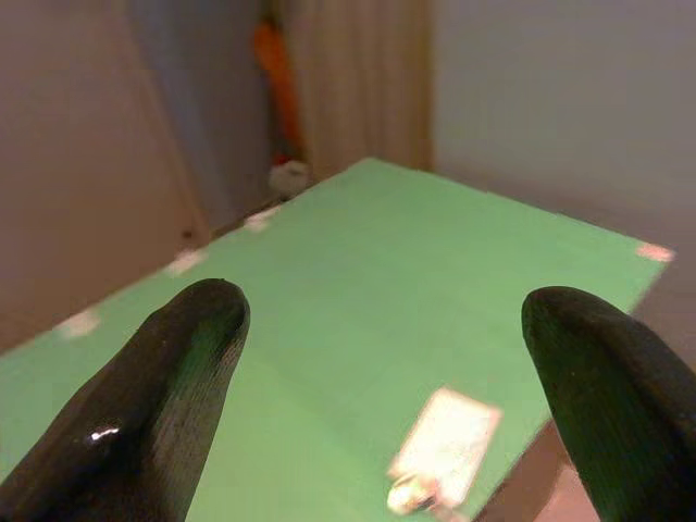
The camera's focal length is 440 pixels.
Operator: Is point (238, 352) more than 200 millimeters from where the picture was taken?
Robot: No.
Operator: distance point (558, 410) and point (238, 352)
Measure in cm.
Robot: approx 7.0 centimeters
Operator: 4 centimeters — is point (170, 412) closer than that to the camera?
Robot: No.
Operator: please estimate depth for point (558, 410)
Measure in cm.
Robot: It's roughly 8.8 centimeters from the lens.
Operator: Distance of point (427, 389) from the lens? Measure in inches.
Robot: Estimated at 15.2 inches.
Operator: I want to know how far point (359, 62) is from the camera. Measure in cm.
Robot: I'd estimate 90.6 centimeters.
